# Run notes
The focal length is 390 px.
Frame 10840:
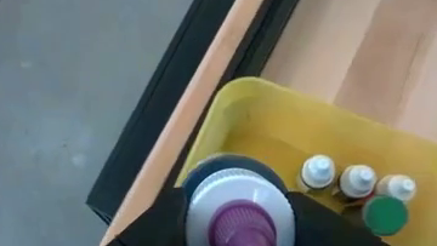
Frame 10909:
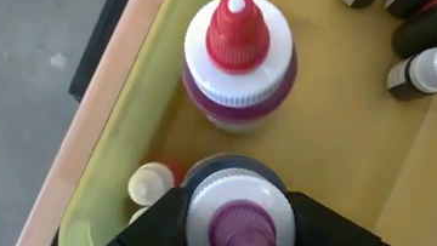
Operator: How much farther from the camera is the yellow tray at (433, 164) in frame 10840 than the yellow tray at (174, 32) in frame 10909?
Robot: 0.042 metres.
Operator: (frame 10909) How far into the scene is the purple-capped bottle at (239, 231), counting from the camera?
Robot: 0.085 metres.
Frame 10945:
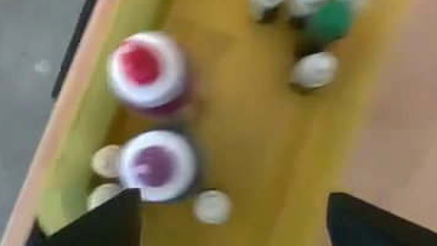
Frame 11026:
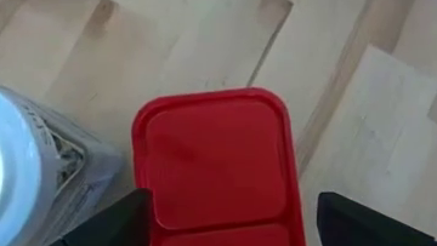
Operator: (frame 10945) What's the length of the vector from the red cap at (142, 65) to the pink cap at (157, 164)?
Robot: 0.037 metres.
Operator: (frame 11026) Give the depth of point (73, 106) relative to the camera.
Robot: 0.190 metres.
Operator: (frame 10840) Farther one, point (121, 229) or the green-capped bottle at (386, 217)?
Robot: Point (121, 229).
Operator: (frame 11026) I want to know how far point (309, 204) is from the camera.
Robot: 0.197 metres.
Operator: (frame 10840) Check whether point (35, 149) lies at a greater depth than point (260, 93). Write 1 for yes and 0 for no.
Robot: 1
